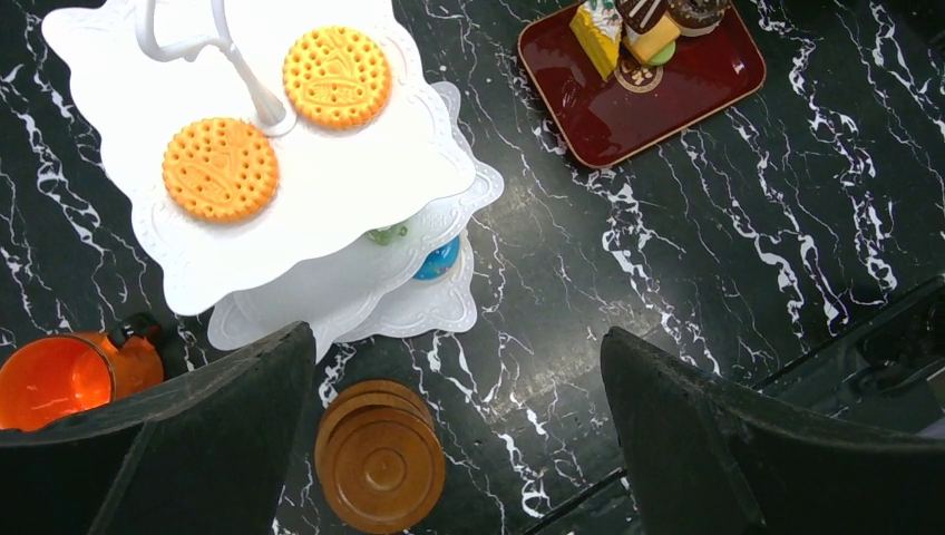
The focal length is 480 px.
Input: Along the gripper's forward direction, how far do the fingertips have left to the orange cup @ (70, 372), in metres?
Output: ~0.119 metres
